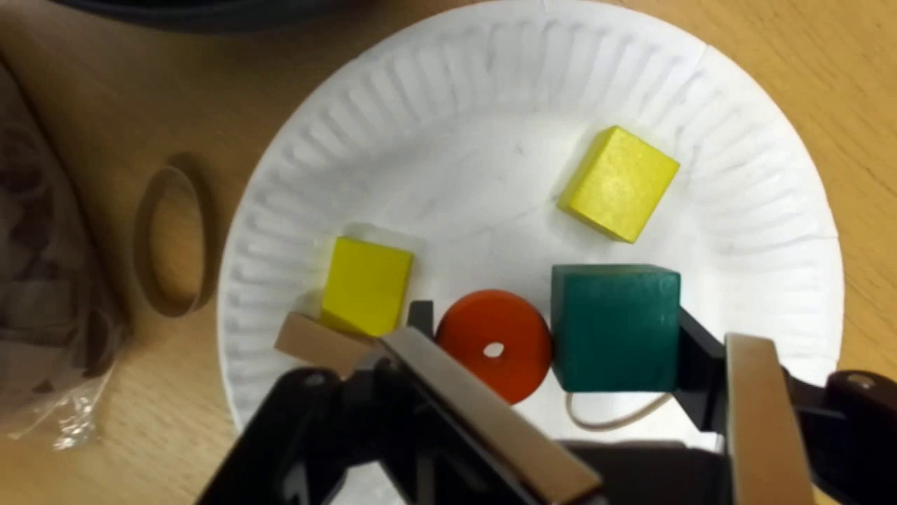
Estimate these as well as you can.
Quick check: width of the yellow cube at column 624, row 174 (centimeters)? 3.0
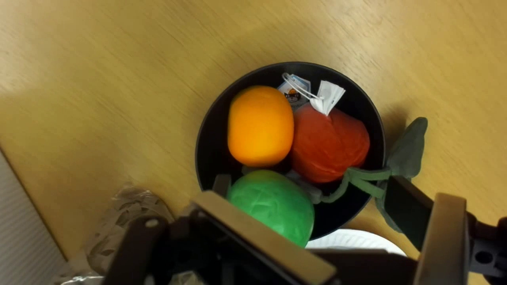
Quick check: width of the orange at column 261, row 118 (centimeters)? 5.7
